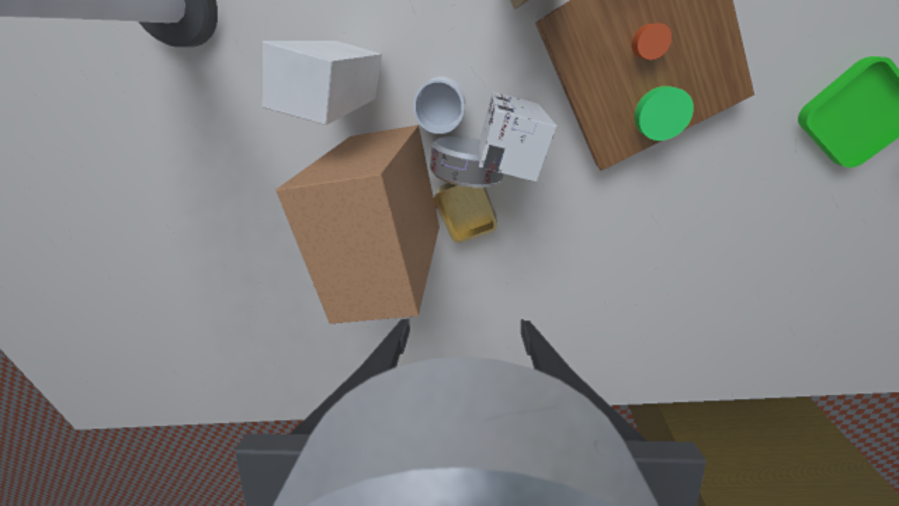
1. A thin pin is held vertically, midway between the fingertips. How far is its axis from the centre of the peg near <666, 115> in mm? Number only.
199
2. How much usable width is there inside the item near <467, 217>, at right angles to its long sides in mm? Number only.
55
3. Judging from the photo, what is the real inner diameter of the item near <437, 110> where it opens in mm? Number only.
50
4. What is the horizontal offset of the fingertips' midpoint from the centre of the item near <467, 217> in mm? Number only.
85
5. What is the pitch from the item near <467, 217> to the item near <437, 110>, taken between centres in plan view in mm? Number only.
132
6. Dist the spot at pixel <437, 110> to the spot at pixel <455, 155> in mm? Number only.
84
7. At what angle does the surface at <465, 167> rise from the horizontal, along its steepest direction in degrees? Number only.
2
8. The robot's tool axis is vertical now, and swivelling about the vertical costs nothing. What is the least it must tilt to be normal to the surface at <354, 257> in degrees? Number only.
0
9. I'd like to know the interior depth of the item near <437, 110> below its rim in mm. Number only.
31
